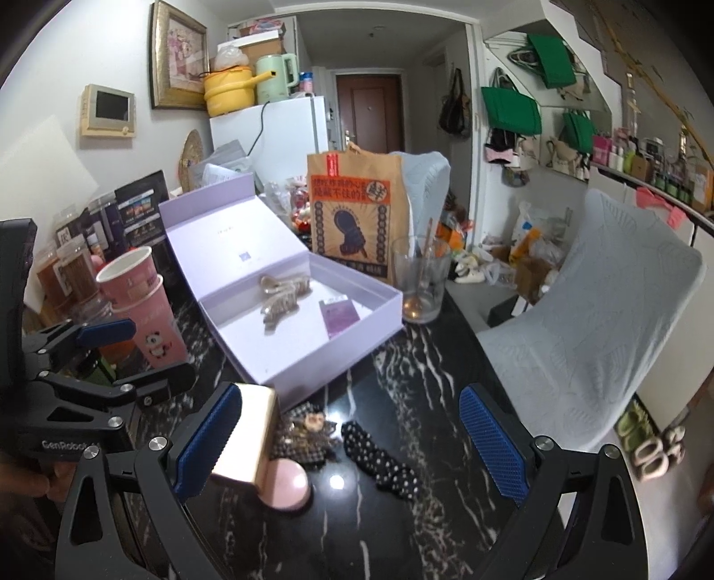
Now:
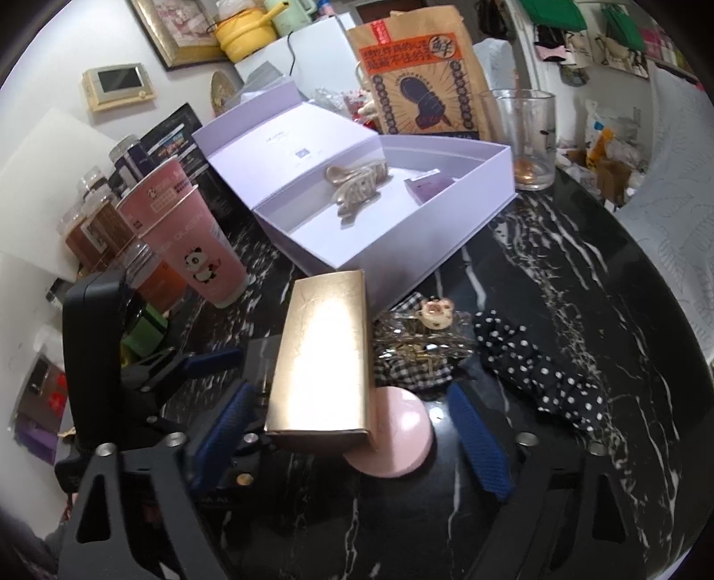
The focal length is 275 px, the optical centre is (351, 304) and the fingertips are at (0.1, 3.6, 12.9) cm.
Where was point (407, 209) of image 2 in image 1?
[316, 332]
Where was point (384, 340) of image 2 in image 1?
[281, 432]
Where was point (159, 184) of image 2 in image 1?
[137, 276]
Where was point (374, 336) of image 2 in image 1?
[276, 428]
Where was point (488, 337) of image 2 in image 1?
[347, 437]
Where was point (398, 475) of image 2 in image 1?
[285, 510]
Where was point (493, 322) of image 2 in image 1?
[351, 429]
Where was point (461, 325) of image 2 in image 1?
[330, 429]
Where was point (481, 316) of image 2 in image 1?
[345, 424]
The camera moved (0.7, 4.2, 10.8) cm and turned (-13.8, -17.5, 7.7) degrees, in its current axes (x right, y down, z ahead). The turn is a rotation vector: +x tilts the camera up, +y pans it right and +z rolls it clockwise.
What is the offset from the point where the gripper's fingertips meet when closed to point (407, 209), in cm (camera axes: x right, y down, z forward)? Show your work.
Same point in image 1: (316, 332)
Lens distortion: too large to triangulate
Depth by eye ~ 29.2 cm
Right of the camera ~ 6.3 cm
Down from the camera ~ -10.7 cm
From the fingertips = (right, down, depth) - fingertips = (6.3, -10.7, 29.2) - (0.1, 3.6, 12.9) = (6.2, -14.3, 16.3) cm
Between the fingers? no
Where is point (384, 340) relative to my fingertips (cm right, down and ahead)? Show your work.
Same point in image 1: (281, 432)
Lens distortion: too large to triangulate
Depth by eye ~ 15.7 cm
Right of the camera = (x - centre x) * depth / focal length = (384 - 351) * 15.7 / 275 = 1.9 cm
Down from the camera = (y - centre y) * depth / focal length = (340 - 304) * 15.7 / 275 = 2.1 cm
From the fingertips = (right, down, depth) - fingertips = (1.9, 2.1, 15.7) - (0.1, 3.6, 12.9) = (1.8, -1.5, 2.8) cm
Between the fingers? no
